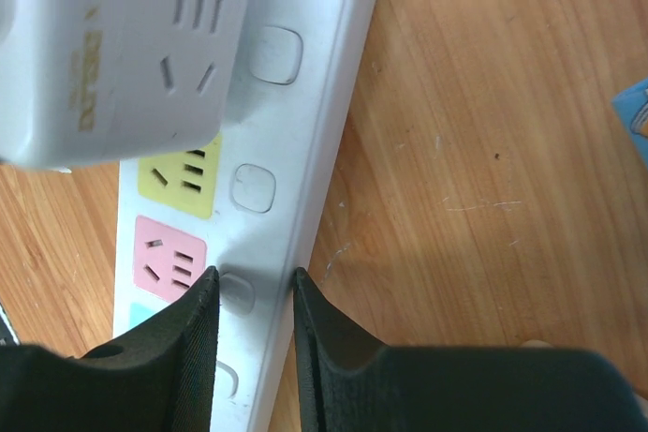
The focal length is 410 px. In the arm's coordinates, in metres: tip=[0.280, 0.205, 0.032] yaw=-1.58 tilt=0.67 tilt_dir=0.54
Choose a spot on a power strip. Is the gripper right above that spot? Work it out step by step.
Power strip: at (220, 208)
Where the gripper would land: (260, 275)
Error right in the picture ~ -0.013 m
Error up in the picture ~ 0.025 m
Picture right, in the arm's axes = (cos(yaw), sin(yaw)) = (cos(-1.58), sin(-1.58)) = (-0.009, -1.000)
Picture up, in the arm's axes = (-sin(yaw), cos(yaw)) = (1.000, -0.009)
Move = error right * picture right + error up * picture up = -0.013 * (-0.009, -1.000) + 0.025 * (1.000, -0.009) = (0.025, 0.013) m
Goal = tip + move = (0.280, 0.205) + (0.025, 0.013) = (0.305, 0.218) m
Length of the move = sqrt(0.025**2 + 0.013**2) = 0.028 m
Lined up (within 0.02 m)? 0.028 >= 0.02, so no
